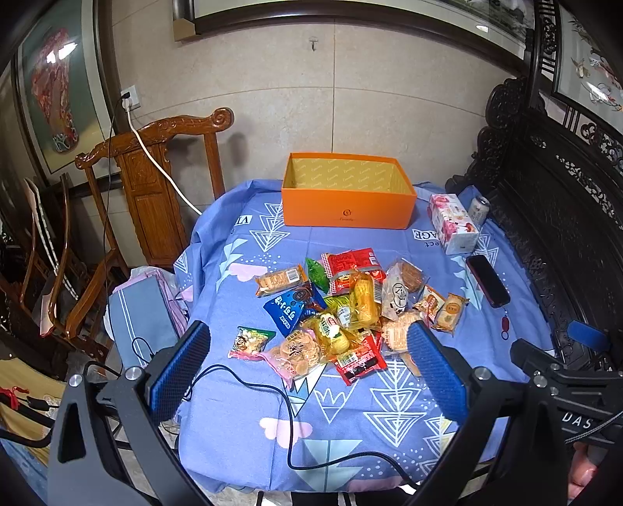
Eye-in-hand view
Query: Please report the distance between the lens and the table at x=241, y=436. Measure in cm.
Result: 29.6cm
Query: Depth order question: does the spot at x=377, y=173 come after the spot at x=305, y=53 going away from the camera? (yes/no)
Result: yes
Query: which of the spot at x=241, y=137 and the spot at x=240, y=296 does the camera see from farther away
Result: the spot at x=241, y=137
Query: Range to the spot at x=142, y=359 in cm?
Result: 54.6cm
